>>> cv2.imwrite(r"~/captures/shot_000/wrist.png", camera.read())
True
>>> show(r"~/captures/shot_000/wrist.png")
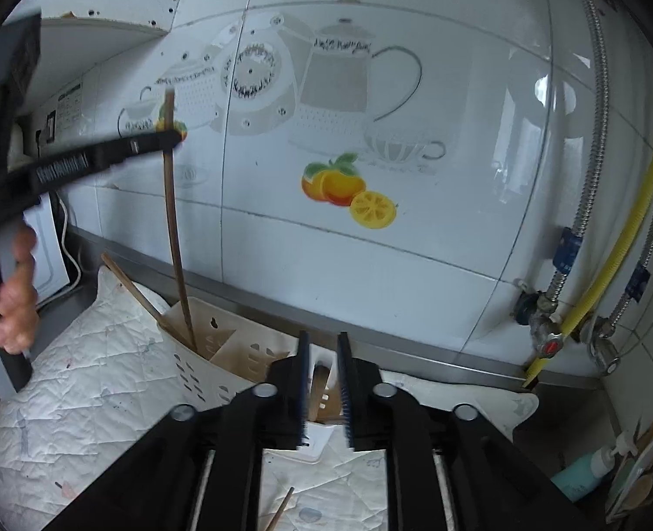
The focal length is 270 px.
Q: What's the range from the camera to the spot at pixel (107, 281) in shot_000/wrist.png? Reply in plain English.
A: Around 38.3 cm.
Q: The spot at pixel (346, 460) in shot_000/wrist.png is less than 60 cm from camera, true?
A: Yes
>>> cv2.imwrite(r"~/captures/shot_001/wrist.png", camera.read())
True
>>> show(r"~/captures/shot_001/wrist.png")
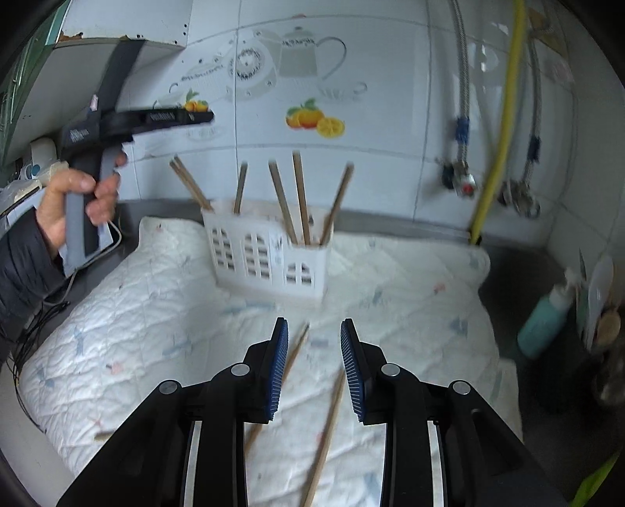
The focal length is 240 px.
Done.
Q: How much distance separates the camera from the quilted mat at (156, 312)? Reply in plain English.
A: It's about 33.3 cm away.
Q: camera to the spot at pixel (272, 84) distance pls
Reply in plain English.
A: The depth is 31.8 cm.
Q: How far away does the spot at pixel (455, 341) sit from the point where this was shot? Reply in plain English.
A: 29.7 cm.
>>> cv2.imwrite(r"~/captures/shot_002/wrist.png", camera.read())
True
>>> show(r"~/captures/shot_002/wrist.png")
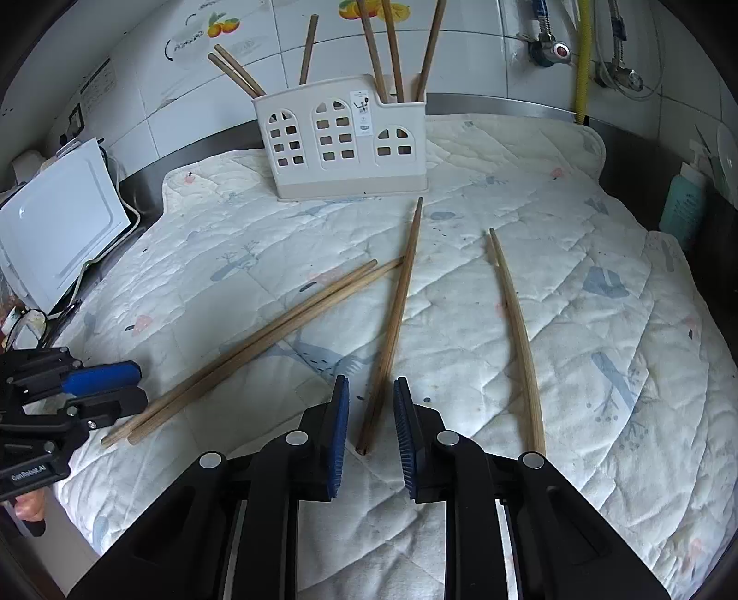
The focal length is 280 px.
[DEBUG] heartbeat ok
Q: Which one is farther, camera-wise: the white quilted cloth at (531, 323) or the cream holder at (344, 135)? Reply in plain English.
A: The cream holder, by depth.
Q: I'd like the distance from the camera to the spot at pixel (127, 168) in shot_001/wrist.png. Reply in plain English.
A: About 47.0 cm.
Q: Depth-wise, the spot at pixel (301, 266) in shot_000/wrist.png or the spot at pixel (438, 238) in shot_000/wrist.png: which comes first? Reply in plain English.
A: I'd say the spot at pixel (438, 238) in shot_000/wrist.png.
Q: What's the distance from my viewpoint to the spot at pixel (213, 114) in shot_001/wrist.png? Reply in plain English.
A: 23.2 cm from the camera.
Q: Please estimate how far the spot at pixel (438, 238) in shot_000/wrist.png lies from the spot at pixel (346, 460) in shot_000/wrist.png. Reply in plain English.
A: 27.5 cm or so.
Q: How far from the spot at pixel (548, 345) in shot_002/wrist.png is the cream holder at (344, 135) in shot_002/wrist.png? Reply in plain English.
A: The distance is about 27.2 cm.
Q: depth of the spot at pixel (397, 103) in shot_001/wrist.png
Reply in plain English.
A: Around 29.4 cm.
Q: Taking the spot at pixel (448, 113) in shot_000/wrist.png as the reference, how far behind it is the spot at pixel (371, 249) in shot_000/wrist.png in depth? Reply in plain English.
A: 7.8 cm more distance.
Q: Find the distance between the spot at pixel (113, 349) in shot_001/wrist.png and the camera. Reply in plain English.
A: I'd estimate 25.6 cm.
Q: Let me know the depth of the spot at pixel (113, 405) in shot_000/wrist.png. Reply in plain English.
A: Maybe 23.7 cm.
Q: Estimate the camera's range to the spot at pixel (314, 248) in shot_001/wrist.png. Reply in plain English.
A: Close to 30.8 cm.
